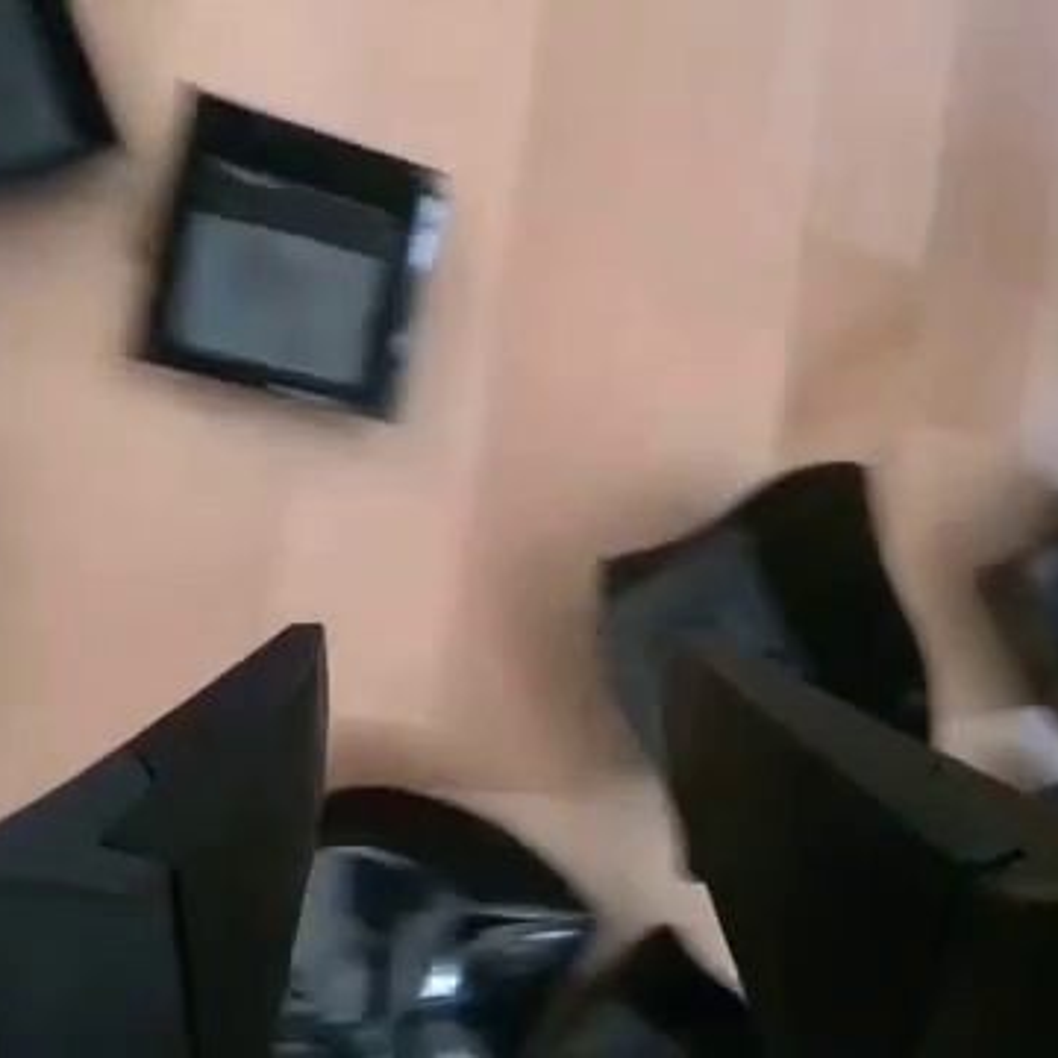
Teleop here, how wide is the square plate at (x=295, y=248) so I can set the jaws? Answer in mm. ~58 mm
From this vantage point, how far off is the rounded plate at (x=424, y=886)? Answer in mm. ~213 mm
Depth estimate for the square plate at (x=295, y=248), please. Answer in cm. ~21.3 cm
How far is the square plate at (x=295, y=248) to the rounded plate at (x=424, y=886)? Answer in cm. ~14.5 cm
